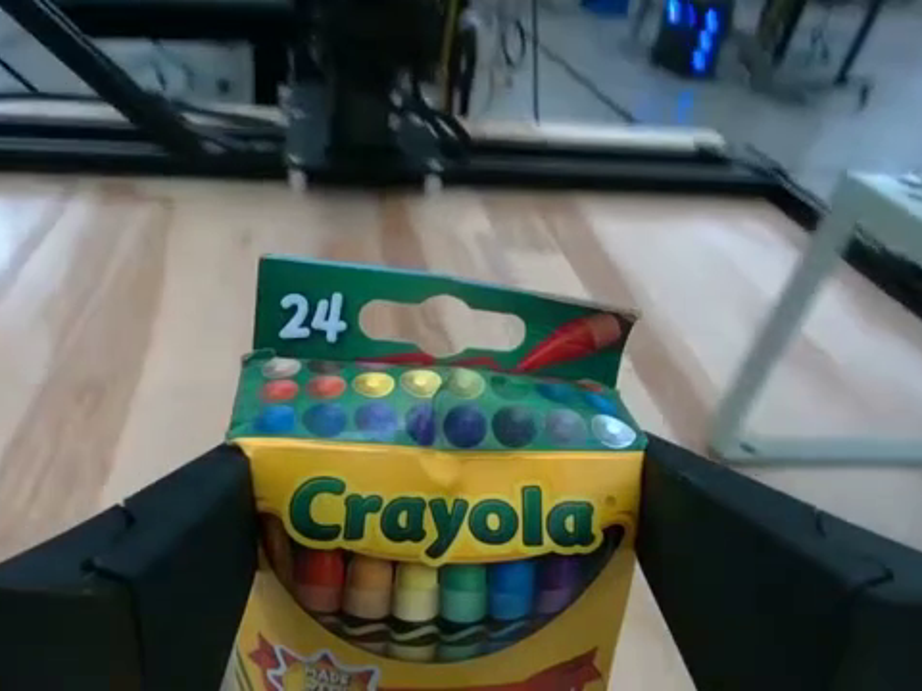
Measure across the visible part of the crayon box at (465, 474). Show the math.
True span ≈ 5.9 cm
Edges: (252, 474), (640, 474)
Span in pixels = 640 − 252 = 388 px
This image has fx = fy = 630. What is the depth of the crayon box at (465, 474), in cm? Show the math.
Depth = focal length × true span ÷ span in pixels = 630 × 5.9 ÷ 388 = 9.6 cm
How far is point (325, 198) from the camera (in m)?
0.489
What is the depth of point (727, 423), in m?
0.292
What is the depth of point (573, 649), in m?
0.097
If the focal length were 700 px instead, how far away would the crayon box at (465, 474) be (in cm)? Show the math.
Depth = focal length × true span ÷ span in pixels = 700 × 5.9 ÷ 388 = 10.6 cm
